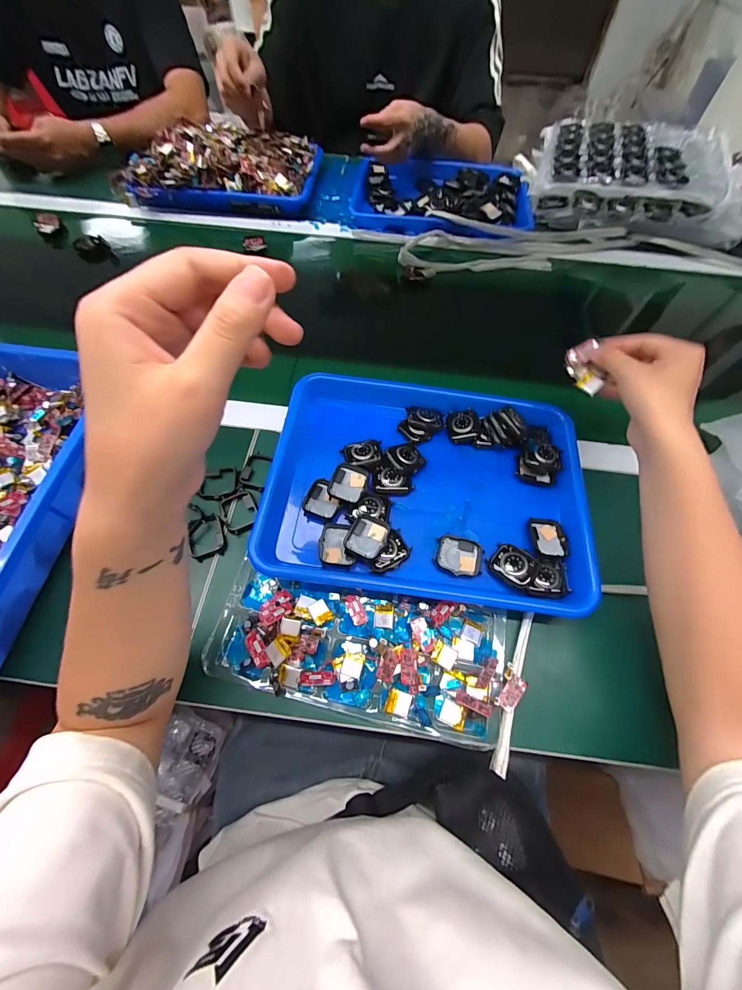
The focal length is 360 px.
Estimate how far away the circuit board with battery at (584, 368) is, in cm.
37.1
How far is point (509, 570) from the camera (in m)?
0.34
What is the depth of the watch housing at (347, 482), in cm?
37.0
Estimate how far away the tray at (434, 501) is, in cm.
38.8
